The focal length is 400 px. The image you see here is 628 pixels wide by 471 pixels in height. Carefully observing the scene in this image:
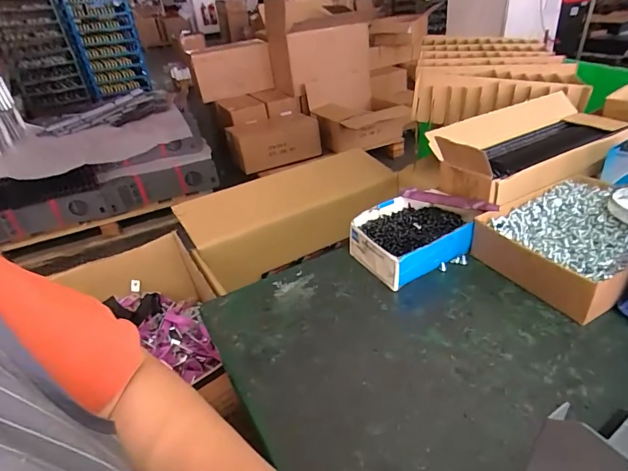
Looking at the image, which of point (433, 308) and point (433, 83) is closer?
point (433, 308)

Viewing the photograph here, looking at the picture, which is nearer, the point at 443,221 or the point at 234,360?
the point at 234,360

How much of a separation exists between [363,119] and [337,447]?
7.337 feet

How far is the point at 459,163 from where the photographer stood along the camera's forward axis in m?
0.518

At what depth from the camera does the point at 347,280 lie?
0.509m

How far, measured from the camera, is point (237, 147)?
240.8 centimetres

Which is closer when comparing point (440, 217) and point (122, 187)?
point (440, 217)

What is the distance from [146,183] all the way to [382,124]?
1354 millimetres

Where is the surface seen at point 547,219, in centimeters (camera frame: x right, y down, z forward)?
(30.4, -2.1, 50.7)

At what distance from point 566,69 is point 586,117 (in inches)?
7.41

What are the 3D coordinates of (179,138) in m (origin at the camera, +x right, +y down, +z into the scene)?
(-0.708, -0.512, 2.150)

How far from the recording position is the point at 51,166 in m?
2.025

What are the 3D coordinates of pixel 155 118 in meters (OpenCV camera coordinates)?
(-0.895, -0.661, 2.313)

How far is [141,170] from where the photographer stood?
6.853 feet

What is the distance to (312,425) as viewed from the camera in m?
0.347

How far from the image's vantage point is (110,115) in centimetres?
234.7

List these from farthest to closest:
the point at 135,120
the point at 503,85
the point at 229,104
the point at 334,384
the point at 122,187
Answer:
1. the point at 229,104
2. the point at 135,120
3. the point at 122,187
4. the point at 503,85
5. the point at 334,384

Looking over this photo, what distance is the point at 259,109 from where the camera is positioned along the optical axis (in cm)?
261.0

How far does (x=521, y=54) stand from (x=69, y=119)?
7.668 ft

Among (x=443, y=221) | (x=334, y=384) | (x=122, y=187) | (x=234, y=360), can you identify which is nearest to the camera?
(x=334, y=384)

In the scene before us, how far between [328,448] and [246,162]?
2.197m

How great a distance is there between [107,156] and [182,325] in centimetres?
167.2

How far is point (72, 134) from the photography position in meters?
2.158
